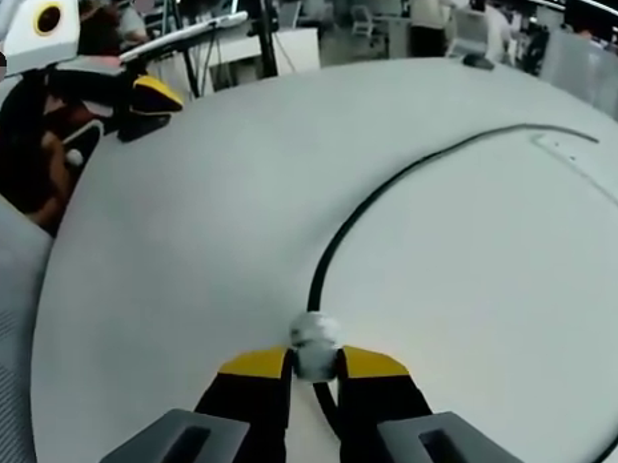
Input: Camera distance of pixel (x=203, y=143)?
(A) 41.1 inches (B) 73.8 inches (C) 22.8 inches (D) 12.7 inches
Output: D
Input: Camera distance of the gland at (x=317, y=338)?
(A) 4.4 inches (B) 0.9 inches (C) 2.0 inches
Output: A
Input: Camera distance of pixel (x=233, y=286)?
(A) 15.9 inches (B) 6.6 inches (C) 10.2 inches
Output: B
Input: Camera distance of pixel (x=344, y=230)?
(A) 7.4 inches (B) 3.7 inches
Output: A
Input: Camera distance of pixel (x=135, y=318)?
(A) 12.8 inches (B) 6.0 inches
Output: B
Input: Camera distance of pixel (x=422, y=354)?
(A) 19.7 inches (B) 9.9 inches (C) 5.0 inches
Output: C
